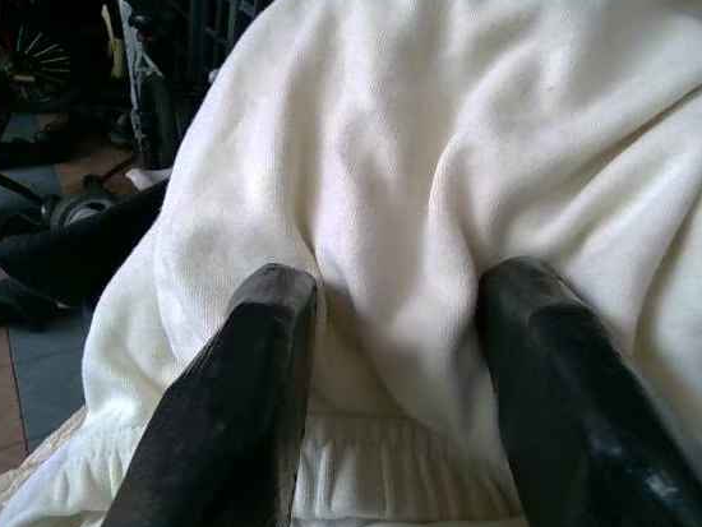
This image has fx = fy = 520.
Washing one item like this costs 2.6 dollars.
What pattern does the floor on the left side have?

square tiles in different colours

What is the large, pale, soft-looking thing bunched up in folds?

a piece of cloth, likely a garment

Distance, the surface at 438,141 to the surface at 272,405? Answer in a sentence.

They're about 6.5 centimetres apart.

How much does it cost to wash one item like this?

2.6 dollars

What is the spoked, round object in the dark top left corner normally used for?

rolling along, as a wheel

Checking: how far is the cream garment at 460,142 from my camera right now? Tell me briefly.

Estimated at 10.1 centimetres.

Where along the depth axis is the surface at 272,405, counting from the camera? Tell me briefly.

Approximately 6.2 centimetres.

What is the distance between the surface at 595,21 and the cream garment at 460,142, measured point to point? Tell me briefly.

Around 3.5 centimetres.

